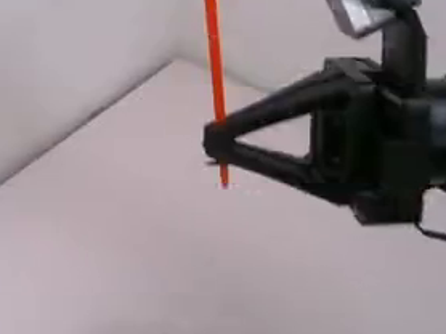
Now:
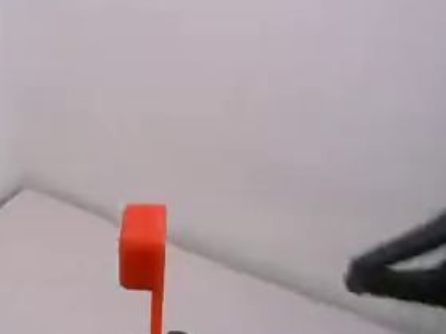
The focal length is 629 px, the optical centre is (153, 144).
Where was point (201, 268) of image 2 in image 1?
hidden
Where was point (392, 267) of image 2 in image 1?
moved
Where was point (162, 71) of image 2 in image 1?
out of view
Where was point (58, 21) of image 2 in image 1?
out of view
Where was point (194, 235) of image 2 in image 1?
hidden
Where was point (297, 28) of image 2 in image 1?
out of view
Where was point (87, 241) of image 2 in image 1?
hidden
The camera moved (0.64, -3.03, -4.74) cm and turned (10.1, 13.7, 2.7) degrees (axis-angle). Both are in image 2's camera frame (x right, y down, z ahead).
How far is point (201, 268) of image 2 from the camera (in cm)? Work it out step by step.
In image 1: hidden, so can't triangulate
Depth ≈ 101.9 cm
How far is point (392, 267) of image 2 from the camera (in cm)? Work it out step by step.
In image 1: it moved, so can't triangulate
Depth ≈ 24.1 cm
